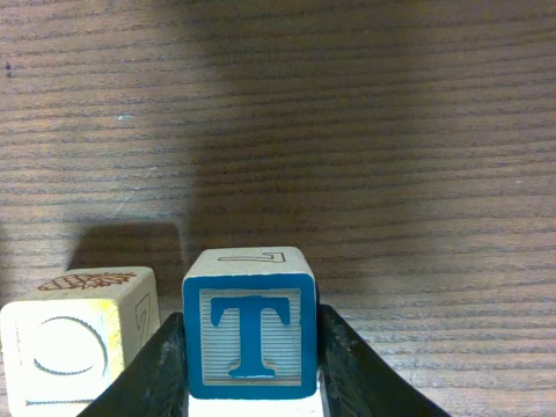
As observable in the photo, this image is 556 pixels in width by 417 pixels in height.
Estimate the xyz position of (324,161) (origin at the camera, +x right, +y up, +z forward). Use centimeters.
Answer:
(1.3, 1.4, 11.2)

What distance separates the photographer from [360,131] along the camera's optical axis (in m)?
0.111

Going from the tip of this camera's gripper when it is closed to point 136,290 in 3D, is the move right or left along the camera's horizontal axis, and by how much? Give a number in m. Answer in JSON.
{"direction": "left", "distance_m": 0.028}

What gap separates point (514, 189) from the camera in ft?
0.377

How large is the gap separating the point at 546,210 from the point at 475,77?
0.144ft

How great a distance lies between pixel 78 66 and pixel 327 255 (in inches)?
3.67

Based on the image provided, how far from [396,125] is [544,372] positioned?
8.7cm

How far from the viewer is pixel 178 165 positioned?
0.110 meters

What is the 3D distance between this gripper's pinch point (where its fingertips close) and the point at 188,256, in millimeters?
32

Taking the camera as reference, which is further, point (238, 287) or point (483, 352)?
point (483, 352)

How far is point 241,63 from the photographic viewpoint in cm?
10.8

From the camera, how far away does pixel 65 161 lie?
0.108m

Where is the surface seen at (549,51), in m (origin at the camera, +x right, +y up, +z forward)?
(0.076, 0.044, 0.112)

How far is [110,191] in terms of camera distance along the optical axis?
110 millimetres

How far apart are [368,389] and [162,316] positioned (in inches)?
2.86

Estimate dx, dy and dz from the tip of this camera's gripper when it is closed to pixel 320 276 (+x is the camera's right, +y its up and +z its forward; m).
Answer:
(0.022, 0.014, 0.020)

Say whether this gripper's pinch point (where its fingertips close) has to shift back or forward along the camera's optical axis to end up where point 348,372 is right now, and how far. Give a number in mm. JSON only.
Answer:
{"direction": "back", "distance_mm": 24}

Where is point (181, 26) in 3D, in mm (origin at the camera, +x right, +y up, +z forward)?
(-28, 53, 107)

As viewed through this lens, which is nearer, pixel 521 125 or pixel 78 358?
pixel 78 358

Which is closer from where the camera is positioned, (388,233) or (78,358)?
(78,358)

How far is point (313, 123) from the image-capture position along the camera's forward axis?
0.363ft

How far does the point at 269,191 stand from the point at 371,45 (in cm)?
5.1

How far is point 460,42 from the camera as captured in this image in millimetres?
111

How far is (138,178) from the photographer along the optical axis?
0.110 metres

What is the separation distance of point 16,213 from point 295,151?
88mm
